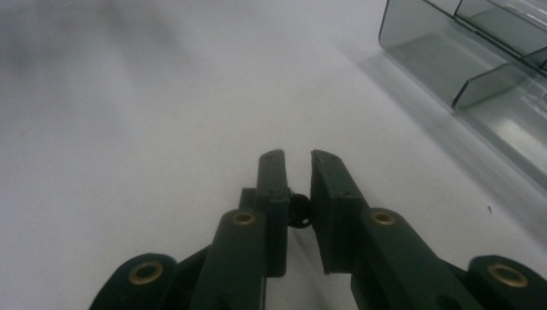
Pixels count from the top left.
| depth gap the spot at (x=365, y=27) vs the spot at (x=396, y=29) (millimeters) | 34 |
| depth gap the spot at (x=170, y=31) vs the spot at (x=506, y=177) (millimeters) | 79 |
| depth gap the spot at (x=132, y=58) vs the spot at (x=127, y=297) (millimeters) | 141 |
| the spot at (x=115, y=145) range from camera (millimeters) | 150 |
| true distance the spot at (x=115, y=145) to the spot at (x=127, y=297) (millimeters) | 120 |
| point-to-point distance the spot at (x=365, y=27)–the spot at (x=396, y=29) (millimeters) | 39 |
| d(the spot at (x=132, y=58), the spot at (x=506, y=177)) (millimeters) | 226 |
